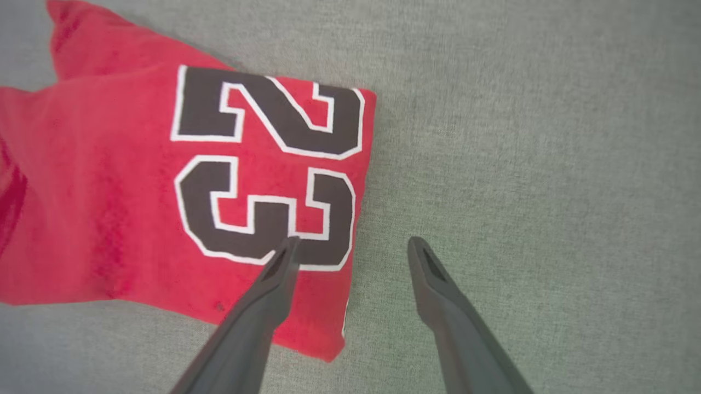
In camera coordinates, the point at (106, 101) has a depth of 11.6 centimetres.
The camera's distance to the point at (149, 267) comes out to 13.0 centimetres.
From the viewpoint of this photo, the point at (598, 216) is 14.2 centimetres away.
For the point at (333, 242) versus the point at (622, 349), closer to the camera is the point at (333, 242).
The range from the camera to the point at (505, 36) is 14.9 centimetres.
